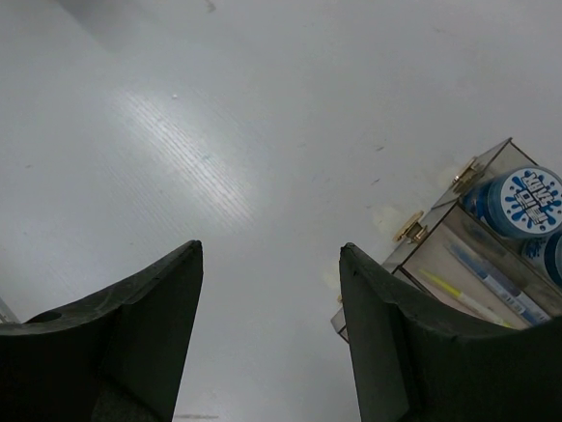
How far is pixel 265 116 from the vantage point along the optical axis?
415mm

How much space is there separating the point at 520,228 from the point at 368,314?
0.290 m

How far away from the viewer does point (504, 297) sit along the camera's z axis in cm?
38.0

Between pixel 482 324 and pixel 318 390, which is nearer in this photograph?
pixel 482 324

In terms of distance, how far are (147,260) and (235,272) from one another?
9.3 cm

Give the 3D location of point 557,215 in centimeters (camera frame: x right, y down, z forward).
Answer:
(23.9, 0.4, 32.2)

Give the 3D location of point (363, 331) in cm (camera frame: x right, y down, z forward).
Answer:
(2.2, 3.2, 10.2)

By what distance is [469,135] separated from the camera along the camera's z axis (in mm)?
406

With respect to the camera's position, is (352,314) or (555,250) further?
(555,250)

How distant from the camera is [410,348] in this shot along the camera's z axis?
6.7cm

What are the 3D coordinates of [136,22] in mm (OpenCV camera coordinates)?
(-168, -219, 433)

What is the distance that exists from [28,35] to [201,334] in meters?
0.395

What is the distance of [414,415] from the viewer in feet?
0.227

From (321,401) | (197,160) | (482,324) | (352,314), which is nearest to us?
(482,324)

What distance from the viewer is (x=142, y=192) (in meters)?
0.407

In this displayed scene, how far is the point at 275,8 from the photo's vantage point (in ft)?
1.416

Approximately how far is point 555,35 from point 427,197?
0.244 m

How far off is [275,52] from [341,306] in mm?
287

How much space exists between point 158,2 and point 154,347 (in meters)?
0.453

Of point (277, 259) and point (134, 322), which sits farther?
point (277, 259)

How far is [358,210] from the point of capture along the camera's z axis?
1.308 ft

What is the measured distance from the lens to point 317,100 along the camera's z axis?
416 mm

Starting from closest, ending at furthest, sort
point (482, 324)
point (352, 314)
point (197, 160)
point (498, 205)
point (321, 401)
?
point (482, 324) < point (352, 314) < point (498, 205) < point (321, 401) < point (197, 160)
